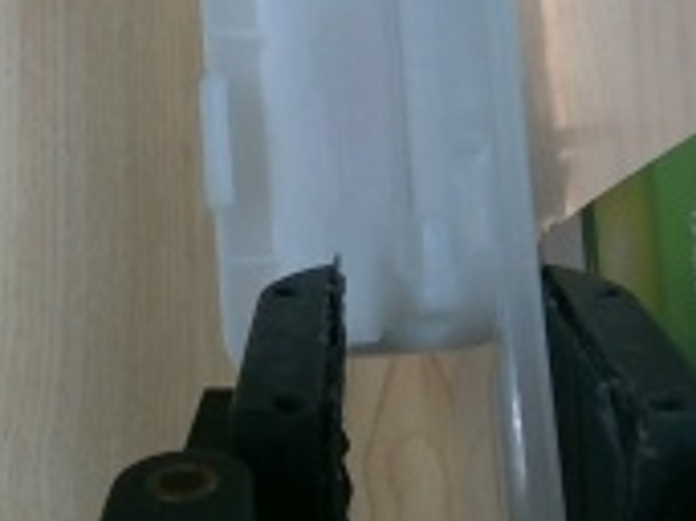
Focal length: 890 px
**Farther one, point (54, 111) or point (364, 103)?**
The more distant is point (54, 111).

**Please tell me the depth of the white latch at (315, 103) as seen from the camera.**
Somewhere near 11.1 centimetres.

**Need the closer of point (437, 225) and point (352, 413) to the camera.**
Closer: point (437, 225)

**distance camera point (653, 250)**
Estimated at 9.6 centimetres.

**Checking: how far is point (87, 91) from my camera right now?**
Depth: 18.9 centimetres.

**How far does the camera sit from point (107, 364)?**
About 18.3 centimetres.

